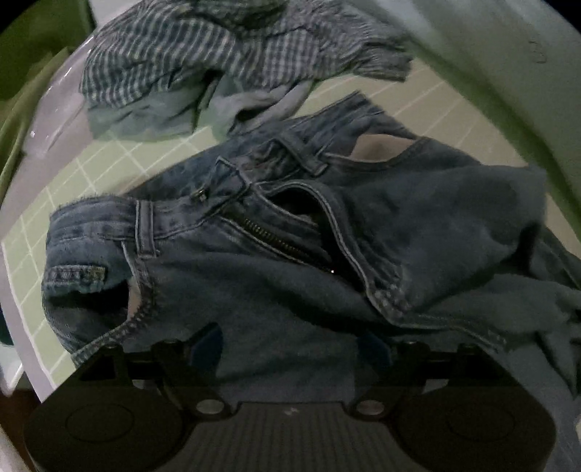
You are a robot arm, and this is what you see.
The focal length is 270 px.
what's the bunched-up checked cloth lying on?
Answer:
a pale surface with grid lines
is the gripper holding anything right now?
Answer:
it doesn't look like it's holding anything, its fingers are just open in front of the jeans.
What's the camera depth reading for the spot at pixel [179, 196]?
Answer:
183 mm
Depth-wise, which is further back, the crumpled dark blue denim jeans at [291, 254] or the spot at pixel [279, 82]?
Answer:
the spot at pixel [279, 82]
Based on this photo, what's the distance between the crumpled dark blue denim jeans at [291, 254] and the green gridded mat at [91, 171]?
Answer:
211 mm
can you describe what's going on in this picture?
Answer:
a pair of dark blue jeans lies crumpled on a pale surface with grid lines. a bunched-up checked cloth sits behind them, and the dark gripper shows along the bottom edge.
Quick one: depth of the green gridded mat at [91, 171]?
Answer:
198 mm
